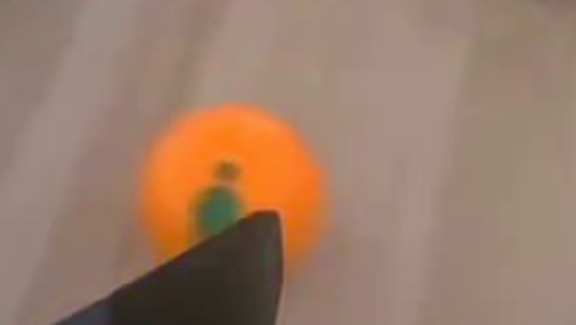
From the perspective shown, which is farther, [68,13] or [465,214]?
[68,13]

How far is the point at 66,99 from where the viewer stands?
0.241 meters

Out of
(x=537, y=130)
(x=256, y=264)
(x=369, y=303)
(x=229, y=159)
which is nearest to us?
(x=256, y=264)

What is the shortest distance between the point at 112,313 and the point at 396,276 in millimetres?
159

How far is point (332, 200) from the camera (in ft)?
0.754

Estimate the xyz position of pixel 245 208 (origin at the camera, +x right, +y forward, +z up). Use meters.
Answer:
(-0.010, 0.183, -0.012)

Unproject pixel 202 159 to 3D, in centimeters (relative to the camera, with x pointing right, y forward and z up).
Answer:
(-2.2, 18.7, 0.1)

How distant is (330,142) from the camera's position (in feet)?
0.776

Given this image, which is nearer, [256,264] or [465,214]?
[256,264]

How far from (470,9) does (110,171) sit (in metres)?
0.147

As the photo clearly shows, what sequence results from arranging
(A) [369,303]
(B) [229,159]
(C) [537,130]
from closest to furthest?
(B) [229,159]
(A) [369,303]
(C) [537,130]

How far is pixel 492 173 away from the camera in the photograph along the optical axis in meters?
0.234

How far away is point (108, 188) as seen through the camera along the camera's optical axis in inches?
9.08

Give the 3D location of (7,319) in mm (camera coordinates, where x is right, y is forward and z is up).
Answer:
(-81, 217, -46)

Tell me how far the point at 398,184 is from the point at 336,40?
60 mm

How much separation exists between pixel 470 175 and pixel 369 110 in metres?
0.044

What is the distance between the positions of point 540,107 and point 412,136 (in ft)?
0.173

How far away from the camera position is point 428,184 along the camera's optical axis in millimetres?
232

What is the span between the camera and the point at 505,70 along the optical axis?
0.248m

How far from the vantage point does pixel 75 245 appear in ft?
0.736

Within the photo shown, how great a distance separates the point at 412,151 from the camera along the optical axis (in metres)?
0.236

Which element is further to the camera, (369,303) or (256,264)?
(369,303)

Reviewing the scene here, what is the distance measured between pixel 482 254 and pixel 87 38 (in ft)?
0.518
